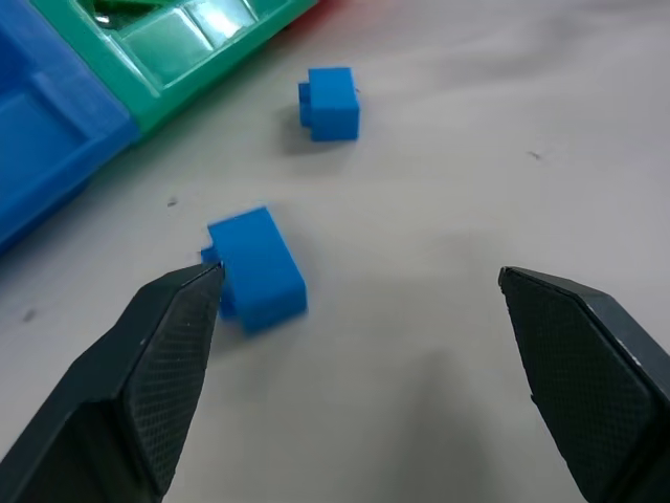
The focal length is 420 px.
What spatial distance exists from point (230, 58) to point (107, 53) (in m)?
0.05

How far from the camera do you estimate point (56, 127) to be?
118mm

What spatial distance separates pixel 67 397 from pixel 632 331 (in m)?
0.09

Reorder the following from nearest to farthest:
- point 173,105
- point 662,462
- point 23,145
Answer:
1. point 662,462
2. point 23,145
3. point 173,105

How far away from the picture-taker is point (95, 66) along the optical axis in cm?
12.8

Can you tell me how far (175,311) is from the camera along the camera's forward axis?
0.07 metres

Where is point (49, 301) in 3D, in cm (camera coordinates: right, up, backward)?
(-9.0, -1.5, -12.9)

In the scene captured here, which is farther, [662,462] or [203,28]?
[203,28]

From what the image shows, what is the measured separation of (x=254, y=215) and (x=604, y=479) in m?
0.11

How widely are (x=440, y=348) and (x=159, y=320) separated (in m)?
0.08

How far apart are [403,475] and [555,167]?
130 millimetres

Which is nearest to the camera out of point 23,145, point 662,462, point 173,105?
point 662,462

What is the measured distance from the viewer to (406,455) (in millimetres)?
97

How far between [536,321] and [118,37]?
15.0 cm

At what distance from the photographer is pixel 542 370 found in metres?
0.08

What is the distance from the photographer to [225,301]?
0.388 ft

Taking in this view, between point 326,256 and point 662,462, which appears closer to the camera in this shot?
point 662,462

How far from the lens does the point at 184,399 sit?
0.244 ft

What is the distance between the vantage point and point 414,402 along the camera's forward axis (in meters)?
0.11

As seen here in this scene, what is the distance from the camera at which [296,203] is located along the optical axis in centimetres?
15.2

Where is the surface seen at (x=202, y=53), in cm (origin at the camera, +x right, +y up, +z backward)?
(-5.0, 7.6, -15.6)

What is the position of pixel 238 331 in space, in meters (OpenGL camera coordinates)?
(-0.028, -0.023, -0.121)

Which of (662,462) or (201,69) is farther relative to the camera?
(201,69)
